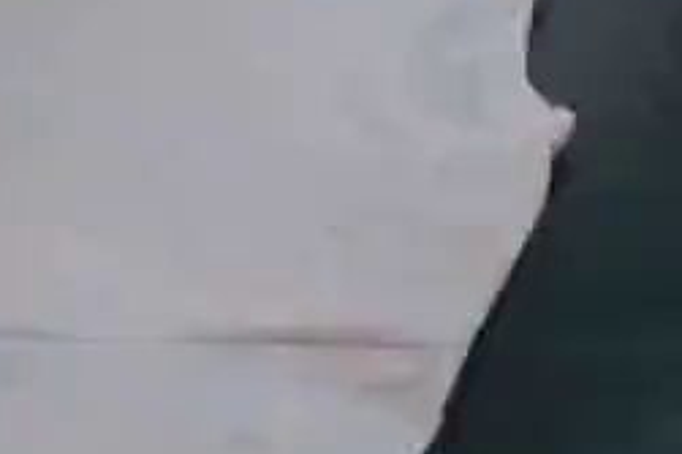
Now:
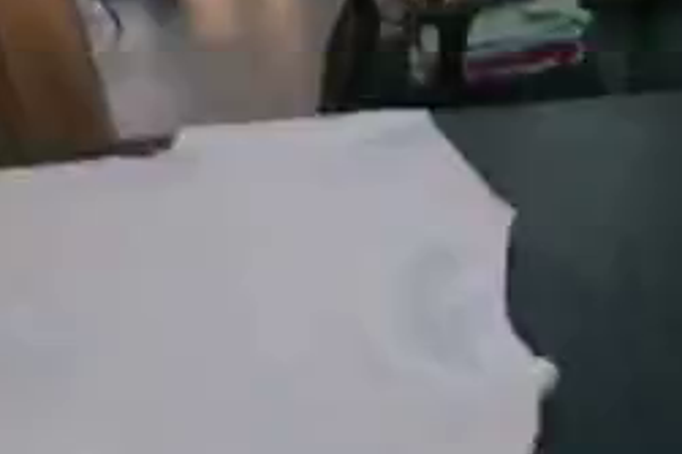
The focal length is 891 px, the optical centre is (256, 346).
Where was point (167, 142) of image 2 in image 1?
out of view
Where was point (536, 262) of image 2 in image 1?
[576, 28]
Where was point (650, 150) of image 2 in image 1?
out of view
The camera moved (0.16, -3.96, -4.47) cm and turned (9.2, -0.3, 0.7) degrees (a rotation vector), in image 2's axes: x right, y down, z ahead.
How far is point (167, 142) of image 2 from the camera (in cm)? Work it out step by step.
Match in image 1: out of view, so can't triangulate
Depth ≈ 73.6 cm
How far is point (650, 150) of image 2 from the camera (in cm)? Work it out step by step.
Match in image 1: out of view, so can't triangulate
Depth ≈ 58.9 cm
